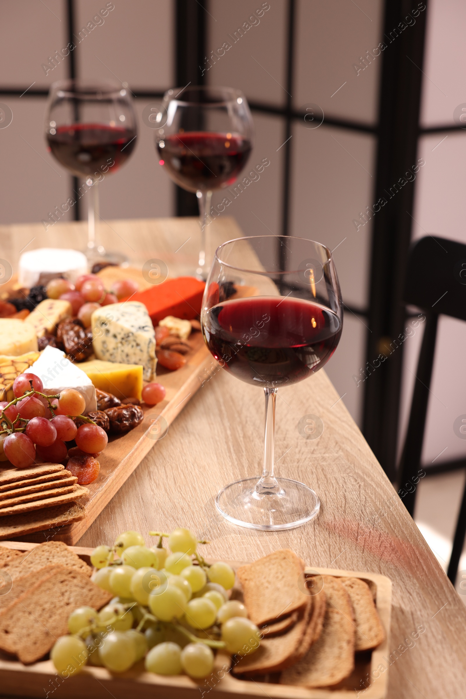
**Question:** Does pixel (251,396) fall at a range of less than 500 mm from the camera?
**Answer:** no

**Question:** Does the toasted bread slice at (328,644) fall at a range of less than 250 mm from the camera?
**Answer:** no

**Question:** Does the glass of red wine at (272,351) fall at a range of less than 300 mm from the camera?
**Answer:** no

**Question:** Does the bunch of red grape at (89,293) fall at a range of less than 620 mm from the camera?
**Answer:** no

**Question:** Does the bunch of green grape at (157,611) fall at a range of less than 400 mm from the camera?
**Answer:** no

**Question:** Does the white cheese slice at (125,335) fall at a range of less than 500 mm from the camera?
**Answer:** no

